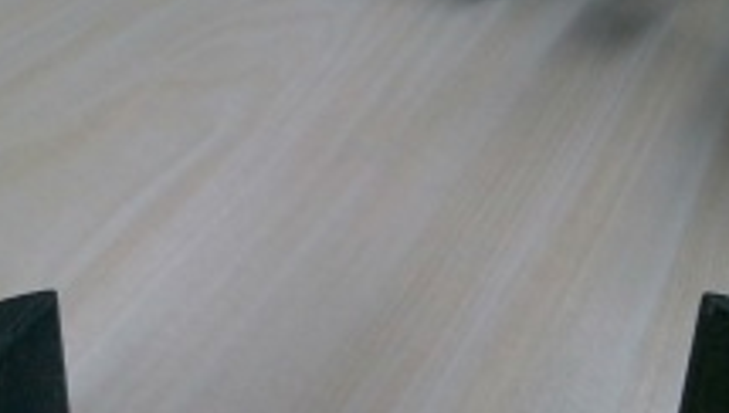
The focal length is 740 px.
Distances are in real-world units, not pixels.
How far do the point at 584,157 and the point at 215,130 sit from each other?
105mm

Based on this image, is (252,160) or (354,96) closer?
(252,160)

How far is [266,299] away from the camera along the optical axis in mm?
166

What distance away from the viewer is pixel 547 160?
213 mm

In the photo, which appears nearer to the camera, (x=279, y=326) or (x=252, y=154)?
(x=279, y=326)

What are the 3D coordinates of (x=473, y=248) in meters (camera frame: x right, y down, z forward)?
(0.027, 0.011, 0.185)

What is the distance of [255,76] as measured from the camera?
22.3cm

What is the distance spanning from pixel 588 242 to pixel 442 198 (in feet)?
0.127

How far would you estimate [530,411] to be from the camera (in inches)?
6.08

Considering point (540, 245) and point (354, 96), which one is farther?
point (354, 96)

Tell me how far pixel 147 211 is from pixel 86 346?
1.63 inches

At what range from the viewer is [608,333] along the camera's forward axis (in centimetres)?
17.2

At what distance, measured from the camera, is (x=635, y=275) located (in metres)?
0.187

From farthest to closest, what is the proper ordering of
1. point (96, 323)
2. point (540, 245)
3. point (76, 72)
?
1. point (76, 72)
2. point (540, 245)
3. point (96, 323)

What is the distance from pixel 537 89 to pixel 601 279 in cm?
7.6

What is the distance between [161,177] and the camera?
0.188 m

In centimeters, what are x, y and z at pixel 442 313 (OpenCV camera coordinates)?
(1.8, 2.5, 16.9)

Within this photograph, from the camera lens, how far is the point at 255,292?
0.545 ft

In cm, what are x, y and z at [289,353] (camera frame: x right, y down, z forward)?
(-1.6, 3.2, 15.6)

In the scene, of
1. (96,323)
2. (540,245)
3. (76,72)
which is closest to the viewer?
(96,323)

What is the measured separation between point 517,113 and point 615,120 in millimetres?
30

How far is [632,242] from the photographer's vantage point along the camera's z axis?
195 millimetres

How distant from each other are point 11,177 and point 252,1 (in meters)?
0.106
